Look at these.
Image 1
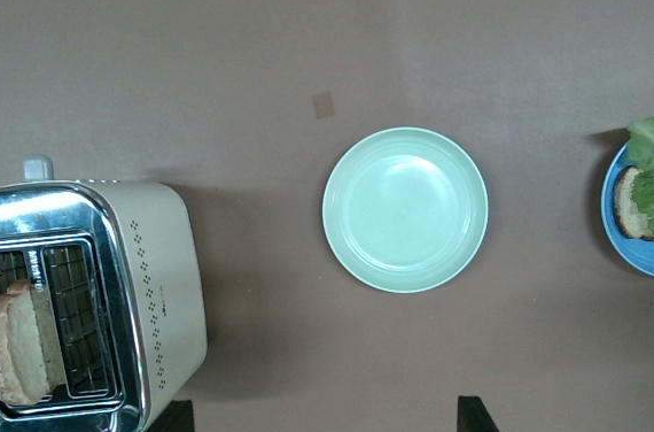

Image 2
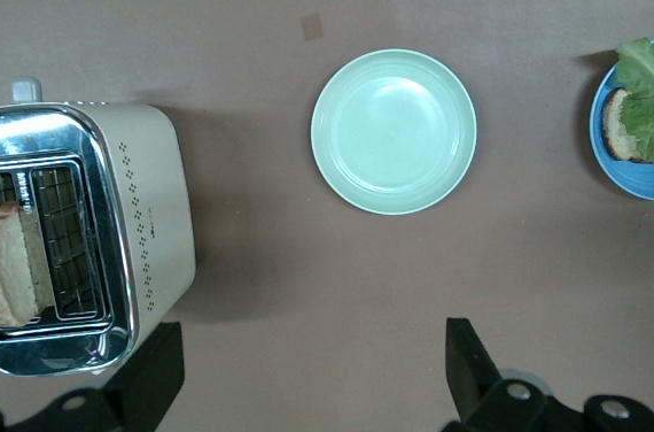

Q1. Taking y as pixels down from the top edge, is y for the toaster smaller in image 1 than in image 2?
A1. no

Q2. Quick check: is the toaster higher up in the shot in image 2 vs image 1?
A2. yes

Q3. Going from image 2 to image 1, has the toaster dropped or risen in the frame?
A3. dropped

